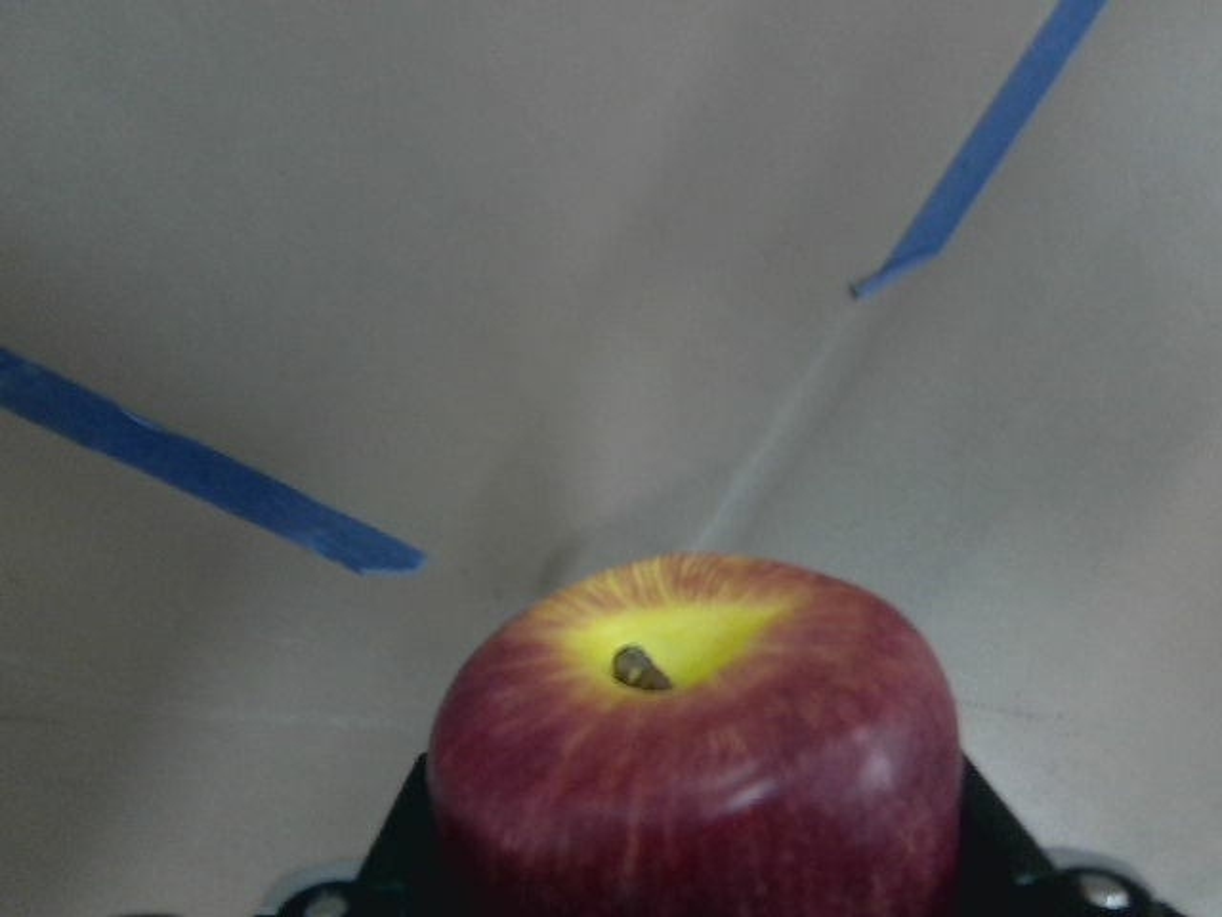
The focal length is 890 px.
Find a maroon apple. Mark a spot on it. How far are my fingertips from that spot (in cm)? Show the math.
Where the fingertips would meet: at (684, 779), depth ~ 16.0 cm
Maroon apple: at (701, 734), depth ~ 11.9 cm
Forward = object depth - fingertip depth = 11.9 - 16.0 = -4.1 cm
Right of the fingertips ~ -0.1 cm
Down from the fingertips ~ -2.1 cm
Straight-line distance = sqrt(forward**2 + right**2 + down**2) = sqrt((-4.1)**2 + (-0.1)**2 + (-2.1)**2) = 4.6 cm
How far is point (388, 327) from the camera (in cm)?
17.2
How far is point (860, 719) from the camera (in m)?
0.121
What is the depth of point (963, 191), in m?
0.194
